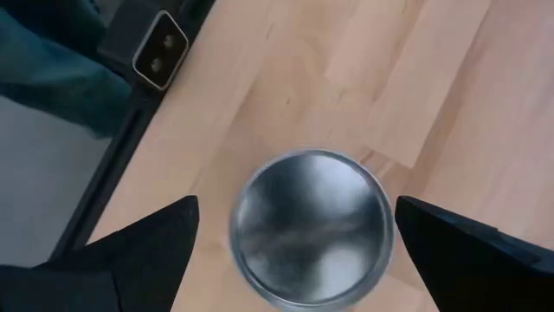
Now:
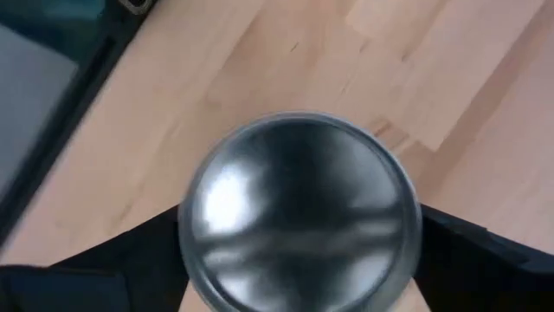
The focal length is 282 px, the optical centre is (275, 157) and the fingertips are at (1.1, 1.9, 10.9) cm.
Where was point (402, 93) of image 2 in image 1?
[377, 126]
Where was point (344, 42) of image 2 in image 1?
[326, 93]
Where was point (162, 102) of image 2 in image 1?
[186, 157]
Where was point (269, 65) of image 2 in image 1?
[270, 117]
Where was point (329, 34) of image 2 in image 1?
[313, 88]
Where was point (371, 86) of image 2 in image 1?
[353, 123]
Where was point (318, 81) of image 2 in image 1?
[310, 125]
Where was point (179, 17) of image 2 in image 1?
[193, 89]
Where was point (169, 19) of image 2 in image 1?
[185, 91]
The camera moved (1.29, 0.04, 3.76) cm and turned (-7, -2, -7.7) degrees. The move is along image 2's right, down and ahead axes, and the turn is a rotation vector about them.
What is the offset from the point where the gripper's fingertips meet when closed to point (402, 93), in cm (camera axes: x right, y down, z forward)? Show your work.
Match in image 1: (377, 126)
Lens distortion: small
With the camera's turn undone = (377, 126) rotated by (7, 2, 7.7) degrees = (396, 105)
Parallax in y = 105 - 93 = 12 px
Pixels from centre = 105 - 157 = -52 px
Depth = (focal length * move down - pixels from centre * move ahead) / parallax = (282 * 0.04 - (-52) * 3.76) / 12 = (11.28 - (-195.52)) / 12 = 206.8 / 12 = 17.2 cm
Right of the camera = (x - centre x) * depth / focal length = (402 - 275) * 17.2 / 282 = 7.7 cm
Down from the camera = (y - centre y) * depth / focal length = (93 - 157) * 17.2 / 282 = -3.9 cm
Offset = (right, down, depth) - fingertips = (7.7, -3.9, 17.2) - (1.1, 1.9, 10.9) = (6.6, -5.8, 6.3) cm
Would closing now pinch that exact spot? no
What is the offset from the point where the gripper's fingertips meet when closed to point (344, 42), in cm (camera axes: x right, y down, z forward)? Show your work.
Match in image 1: (326, 93)
Lens distortion: small
With the camera's turn undone = (326, 93) rotated by (7, 2, 7.7) degrees = (349, 64)
Parallax in y = 64 - 42 = 22 px
Pixels from centre = 64 - 157 = -93 px
Depth = (focal length * move down - pixels from centre * move ahead) / parallax = (282 * 0.04 - (-93) * 3.76) / 22 = (11.28 - (-349.68)) / 22 = 360.96 / 22 = 16.4 cm
Right of the camera = (x - centre x) * depth / focal length = (344 - 275) * 16.4 / 282 = 4.0 cm
Down from the camera = (y - centre y) * depth / focal length = (42 - 157) * 16.4 / 282 = -6.7 cm
Offset = (right, down, depth) - fingertips = (4.0, -6.7, 16.4) - (1.1, 1.9, 10.9) = (2.9, -8.6, 5.5) cm
Would closing now pinch that exact spot? no
